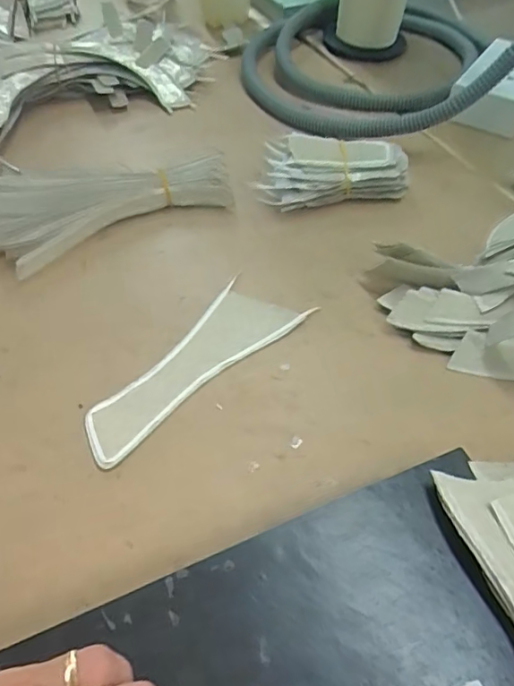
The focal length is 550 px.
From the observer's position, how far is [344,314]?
15.08 inches

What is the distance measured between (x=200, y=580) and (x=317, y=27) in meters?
0.61

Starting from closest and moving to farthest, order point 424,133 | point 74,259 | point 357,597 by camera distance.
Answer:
point 357,597 → point 74,259 → point 424,133

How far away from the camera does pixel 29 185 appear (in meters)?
0.43

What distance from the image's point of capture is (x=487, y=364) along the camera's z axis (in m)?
0.35

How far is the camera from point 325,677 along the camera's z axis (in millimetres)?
226

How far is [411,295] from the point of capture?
371 millimetres

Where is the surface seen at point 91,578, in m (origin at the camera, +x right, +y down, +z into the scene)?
(-0.083, 0.118, 0.275)

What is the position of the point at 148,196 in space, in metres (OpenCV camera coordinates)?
(-0.089, -0.119, 0.445)

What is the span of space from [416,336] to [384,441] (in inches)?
3.09

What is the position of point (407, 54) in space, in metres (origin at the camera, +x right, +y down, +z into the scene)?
(0.170, -0.325, 0.614)

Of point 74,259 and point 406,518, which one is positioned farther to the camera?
point 74,259

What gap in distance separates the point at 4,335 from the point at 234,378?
0.16 meters

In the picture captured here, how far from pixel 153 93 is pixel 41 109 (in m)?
0.11

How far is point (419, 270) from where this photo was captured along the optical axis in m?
0.37

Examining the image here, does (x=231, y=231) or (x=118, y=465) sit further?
(x=231, y=231)

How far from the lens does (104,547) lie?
0.28 metres

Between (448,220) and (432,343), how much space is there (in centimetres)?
14.6

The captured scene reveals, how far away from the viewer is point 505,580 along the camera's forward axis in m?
0.24

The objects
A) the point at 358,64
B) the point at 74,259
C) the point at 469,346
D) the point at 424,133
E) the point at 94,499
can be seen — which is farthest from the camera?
the point at 358,64

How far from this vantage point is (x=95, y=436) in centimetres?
32.3

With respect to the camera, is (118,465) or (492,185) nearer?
(118,465)

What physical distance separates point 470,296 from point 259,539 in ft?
0.70
